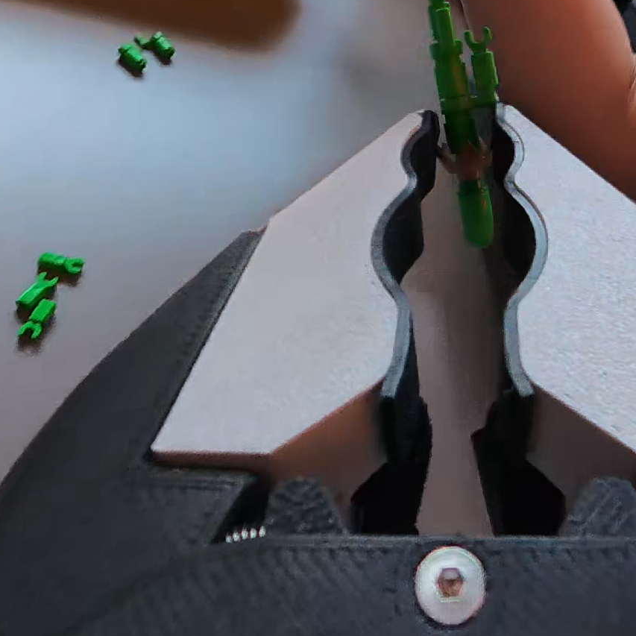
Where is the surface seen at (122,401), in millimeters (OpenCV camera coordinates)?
(-21, 8, 82)

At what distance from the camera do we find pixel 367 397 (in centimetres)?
7.5

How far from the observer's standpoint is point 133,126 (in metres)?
0.311

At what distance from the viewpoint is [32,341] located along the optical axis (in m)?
0.241

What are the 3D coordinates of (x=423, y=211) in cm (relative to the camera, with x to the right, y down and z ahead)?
(6.1, -6.2, 34.1)

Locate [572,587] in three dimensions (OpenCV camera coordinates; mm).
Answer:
(22, 22, 53)

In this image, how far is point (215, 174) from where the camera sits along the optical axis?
1.013 feet

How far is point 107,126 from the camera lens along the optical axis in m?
0.306

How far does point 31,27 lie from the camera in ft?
1.071

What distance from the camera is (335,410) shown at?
7.5 centimetres

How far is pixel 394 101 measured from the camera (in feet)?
1.309

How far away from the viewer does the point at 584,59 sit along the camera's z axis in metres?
0.314
